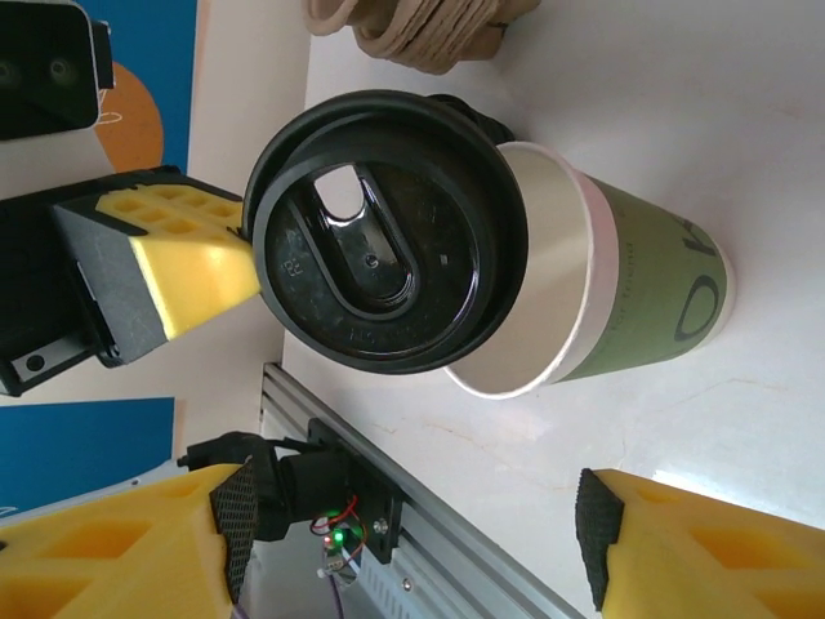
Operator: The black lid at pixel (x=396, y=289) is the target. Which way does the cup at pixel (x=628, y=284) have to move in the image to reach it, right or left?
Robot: left
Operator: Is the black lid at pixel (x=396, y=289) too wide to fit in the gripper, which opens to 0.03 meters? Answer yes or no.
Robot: yes
